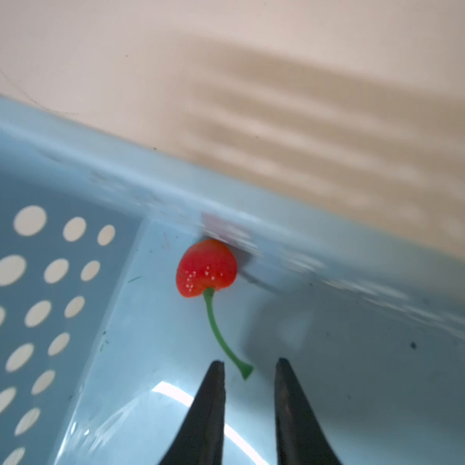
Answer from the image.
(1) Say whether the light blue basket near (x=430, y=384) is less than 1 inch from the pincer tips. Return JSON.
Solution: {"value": false}
